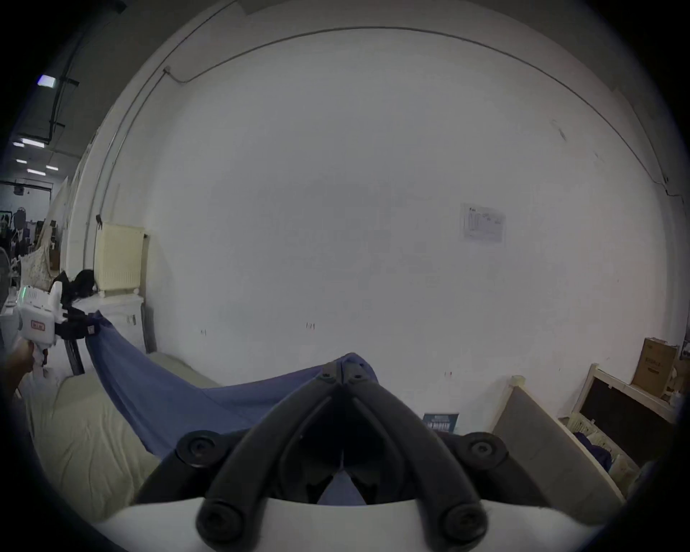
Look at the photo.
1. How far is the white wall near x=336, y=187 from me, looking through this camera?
81.2 cm
